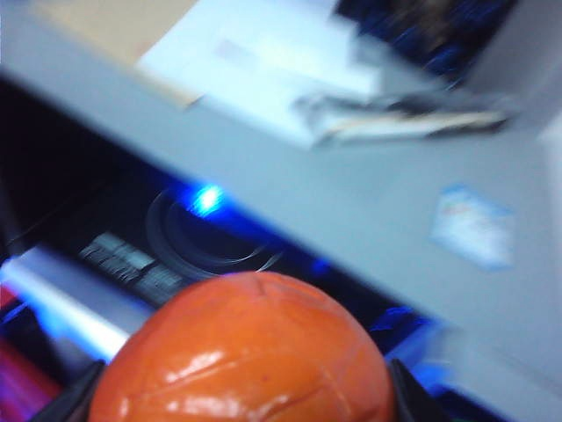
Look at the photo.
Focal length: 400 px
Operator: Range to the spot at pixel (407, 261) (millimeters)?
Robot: The depth is 238 millimeters.
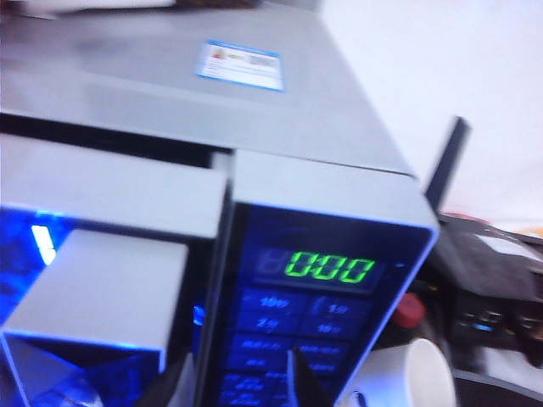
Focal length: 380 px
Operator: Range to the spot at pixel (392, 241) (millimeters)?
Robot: The depth is 136 millimeters.
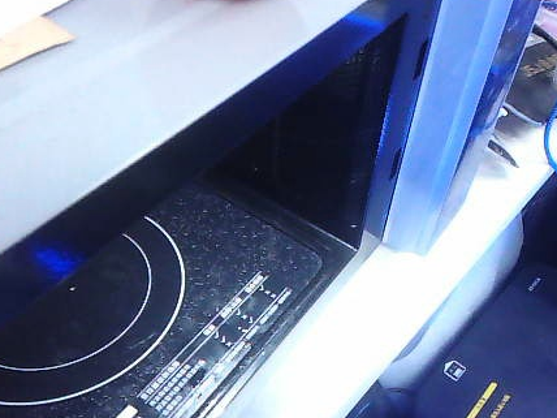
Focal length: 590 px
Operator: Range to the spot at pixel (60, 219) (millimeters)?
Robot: The depth is 147 millimeters.
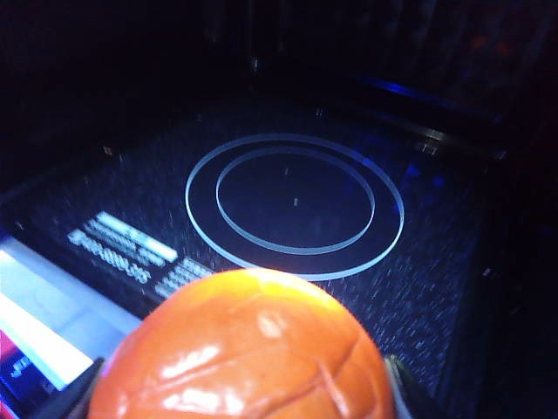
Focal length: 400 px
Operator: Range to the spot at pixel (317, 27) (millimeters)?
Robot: The depth is 390 millimeters.
